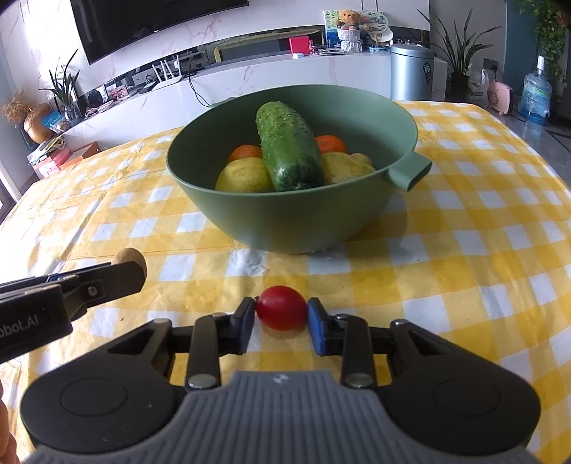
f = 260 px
Estimate the distance between the camera and the surface at 324,275. Answer in millimetres. Digits only. 191
Work out how far the surface at 347,71 is from the camera's viewpoint. Answer in millimetres. Digits only. 1321
For this image, determine the depth of the surface at 404,38. Answer in millimetres. Digits only. 1284
How much distance separates the camera from the surface at 411,183 (millimetres)? Digits only. 127
Less than 100 millimeters from the camera: is that where the surface at 244,122 is? (Y/N) N.
